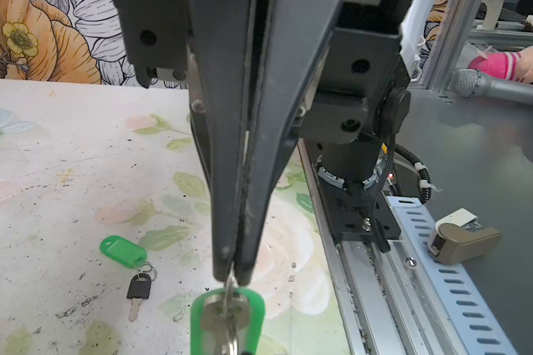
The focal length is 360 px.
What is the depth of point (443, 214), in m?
0.408
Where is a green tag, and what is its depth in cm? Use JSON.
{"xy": [117, 247], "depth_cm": 33.9}
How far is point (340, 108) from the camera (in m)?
0.147
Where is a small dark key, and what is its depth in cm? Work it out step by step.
Location: (139, 289)
Edge pixels: (131, 321), (143, 273)
Span in pixels = sqrt((143 - 131)**2 + (321 - 273)**2) = 49 px
True span ~ 4.0 cm
Depth = focal length * true span / span in pixels = 360 * 4.0 / 49 = 29.4 cm
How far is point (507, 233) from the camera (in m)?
0.387
